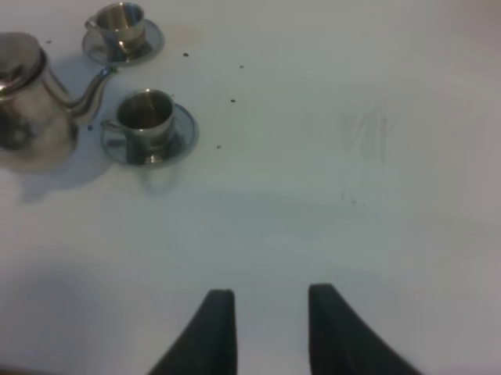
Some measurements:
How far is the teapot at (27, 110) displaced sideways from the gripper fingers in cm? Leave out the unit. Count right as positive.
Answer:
-16.7
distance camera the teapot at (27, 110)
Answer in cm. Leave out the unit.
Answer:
37.0
